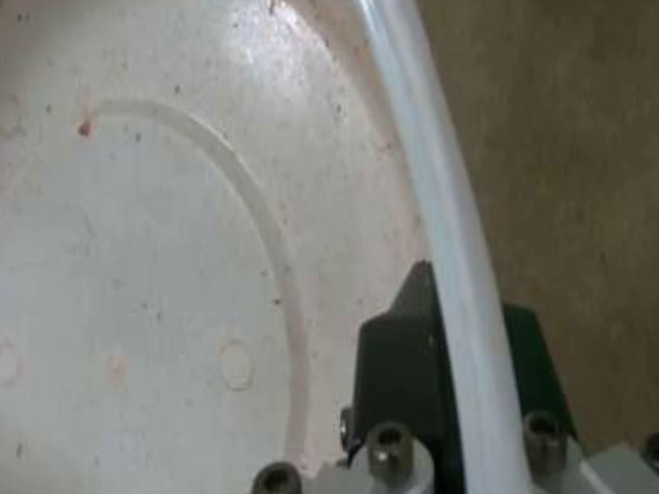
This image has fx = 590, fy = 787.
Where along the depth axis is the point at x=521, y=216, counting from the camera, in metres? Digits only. 0.714
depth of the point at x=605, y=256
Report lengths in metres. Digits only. 0.669
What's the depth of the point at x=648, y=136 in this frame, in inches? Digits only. 25.1
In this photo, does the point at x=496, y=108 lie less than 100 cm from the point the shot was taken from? Yes
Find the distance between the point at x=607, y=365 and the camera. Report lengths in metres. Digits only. 0.677
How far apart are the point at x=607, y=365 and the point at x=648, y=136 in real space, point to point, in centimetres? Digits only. 20.9
